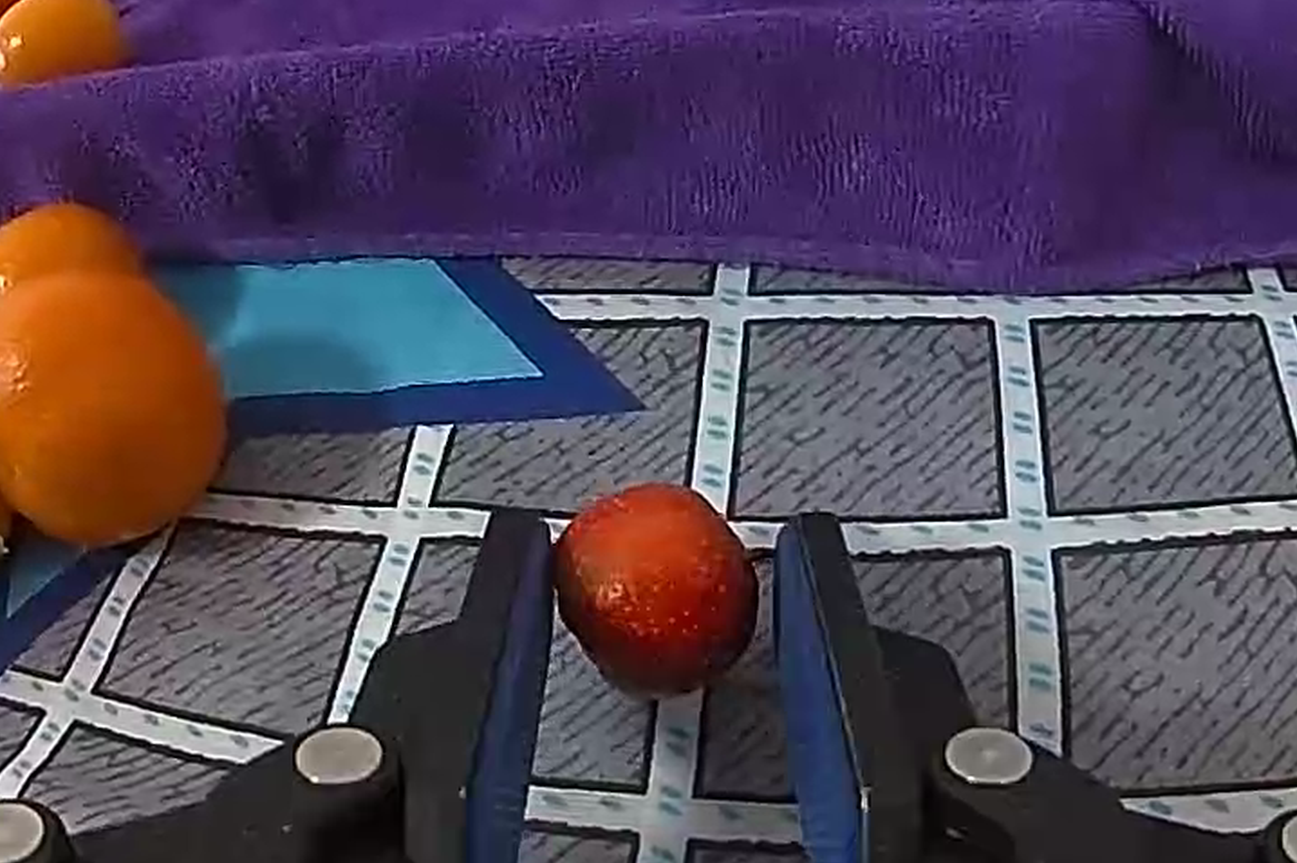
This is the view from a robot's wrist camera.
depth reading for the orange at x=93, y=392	136 mm.
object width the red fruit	19 mm.
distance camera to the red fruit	108 mm.
